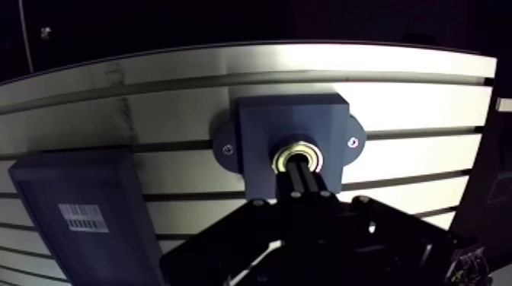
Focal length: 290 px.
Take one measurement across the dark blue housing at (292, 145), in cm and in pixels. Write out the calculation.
True size: about 11.7 cm
Opposite edges: (213, 151), (364, 140)
Size in pixels = sqrt((364 - 213)^2 + (151 - 140)^2) = 151 px
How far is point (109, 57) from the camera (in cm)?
19.5
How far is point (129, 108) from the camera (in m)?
0.21
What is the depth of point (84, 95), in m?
0.21
